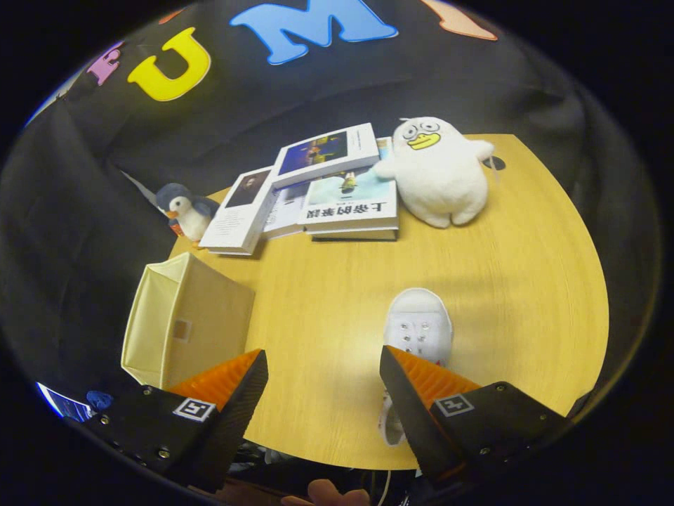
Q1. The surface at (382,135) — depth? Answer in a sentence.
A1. In this image, the depth of the surface at (382,135) is roughly 58.0 cm.

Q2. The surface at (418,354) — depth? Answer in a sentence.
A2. In this image, the depth of the surface at (418,354) is roughly 24.5 cm.

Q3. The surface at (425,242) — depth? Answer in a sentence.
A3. In this image, the depth of the surface at (425,242) is roughly 37.8 cm.

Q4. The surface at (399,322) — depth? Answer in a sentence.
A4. In this image, the depth of the surface at (399,322) is roughly 27.9 cm.

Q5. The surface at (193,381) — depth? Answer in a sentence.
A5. In this image, the depth of the surface at (193,381) is roughly 8.3 cm.

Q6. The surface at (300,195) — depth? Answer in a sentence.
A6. In this image, the depth of the surface at (300,195) is roughly 51.8 cm.

